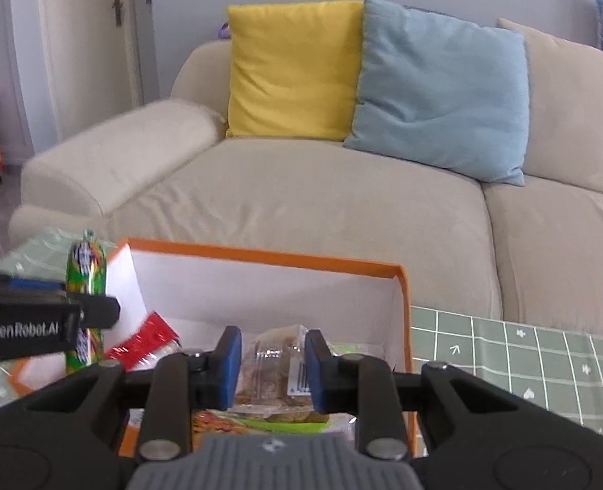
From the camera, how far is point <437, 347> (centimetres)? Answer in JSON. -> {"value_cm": 41.4}
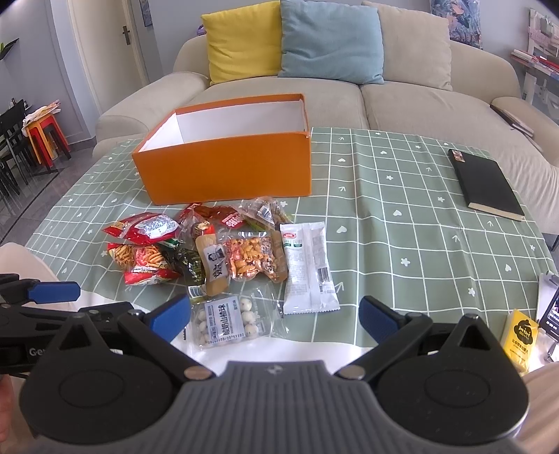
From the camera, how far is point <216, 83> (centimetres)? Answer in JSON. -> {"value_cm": 106.8}
